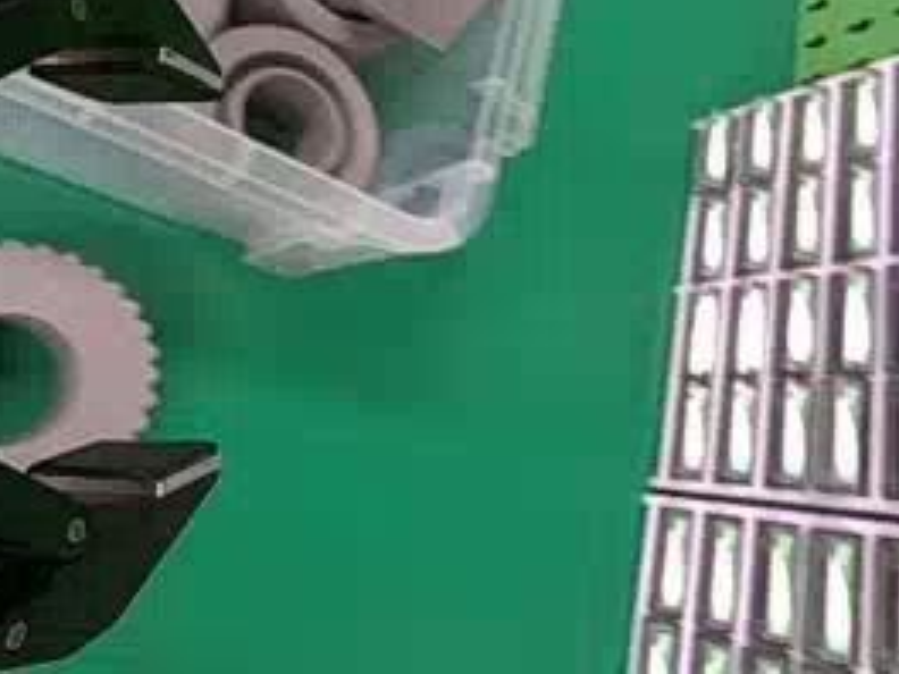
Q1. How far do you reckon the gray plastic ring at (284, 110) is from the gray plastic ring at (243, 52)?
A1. 4.6 cm

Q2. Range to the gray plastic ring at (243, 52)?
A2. 34.7 cm

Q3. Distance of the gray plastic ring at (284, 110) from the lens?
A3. 38.8 cm

